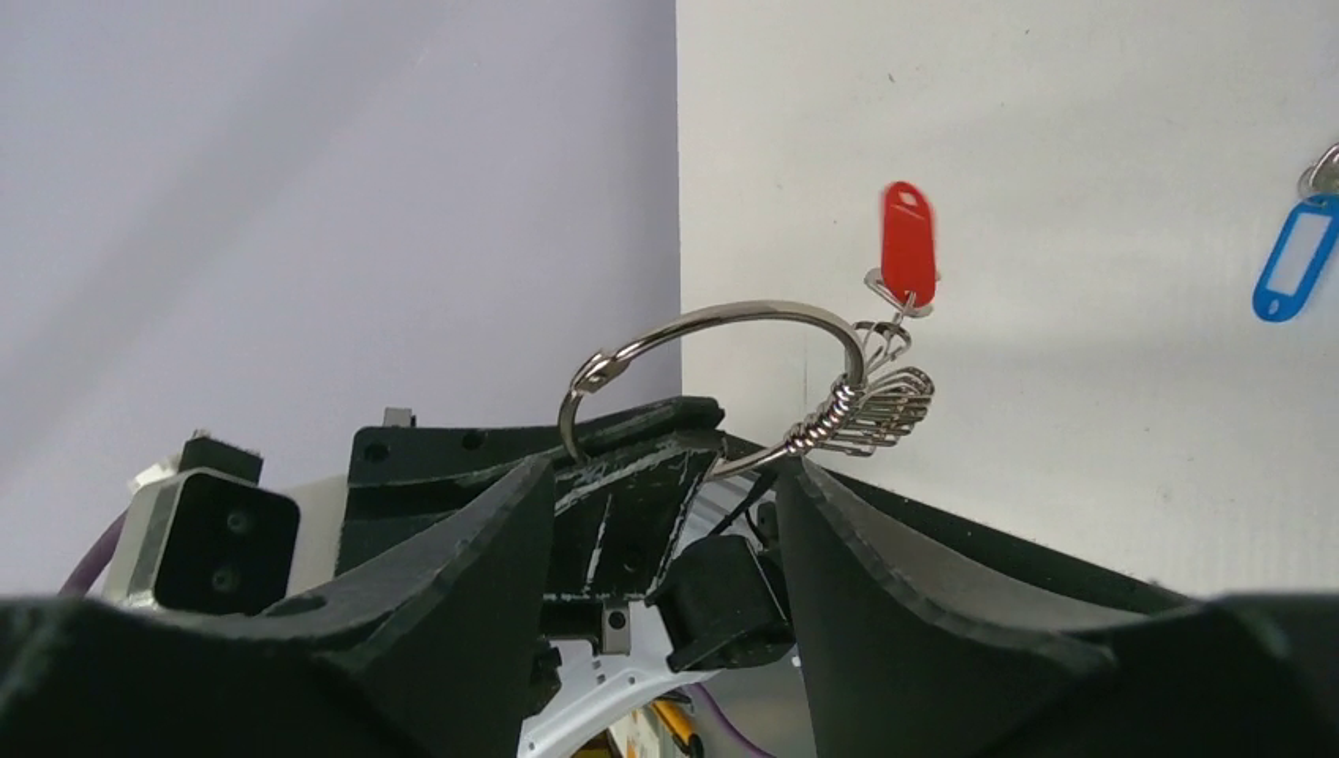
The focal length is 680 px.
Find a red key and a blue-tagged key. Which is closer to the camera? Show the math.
Red key: pixel (908, 269), depth ≈ 42.9 cm
Blue-tagged key: pixel (1308, 237), depth ≈ 25.6 cm
Compare the depths: 25.6 < 42.9
Closer to the camera: blue-tagged key
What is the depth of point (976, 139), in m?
0.381
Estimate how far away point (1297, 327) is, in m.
0.262
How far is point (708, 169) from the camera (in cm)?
63.8
